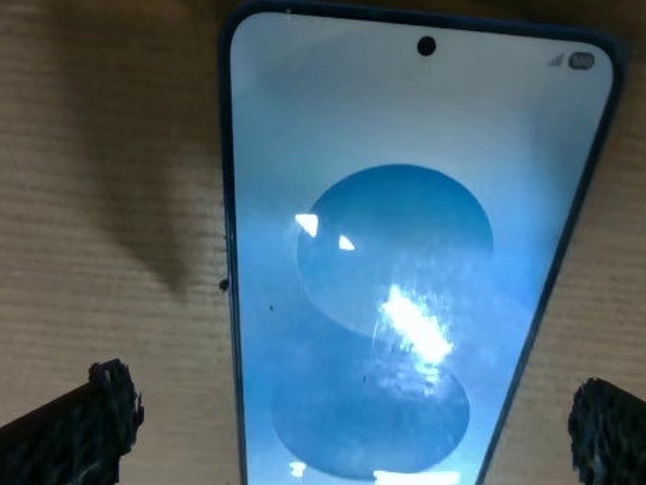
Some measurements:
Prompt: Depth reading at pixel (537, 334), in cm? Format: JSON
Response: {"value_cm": 12.2}

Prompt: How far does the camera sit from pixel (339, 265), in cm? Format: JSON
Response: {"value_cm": 10.8}

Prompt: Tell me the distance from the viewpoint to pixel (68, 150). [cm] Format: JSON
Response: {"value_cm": 10.6}

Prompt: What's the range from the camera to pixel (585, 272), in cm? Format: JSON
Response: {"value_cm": 11.3}

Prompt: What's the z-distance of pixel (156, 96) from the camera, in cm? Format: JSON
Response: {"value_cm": 9.9}

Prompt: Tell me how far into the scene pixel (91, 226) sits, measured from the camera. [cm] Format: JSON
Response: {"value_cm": 11.4}

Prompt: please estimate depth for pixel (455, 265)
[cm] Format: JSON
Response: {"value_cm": 10.6}

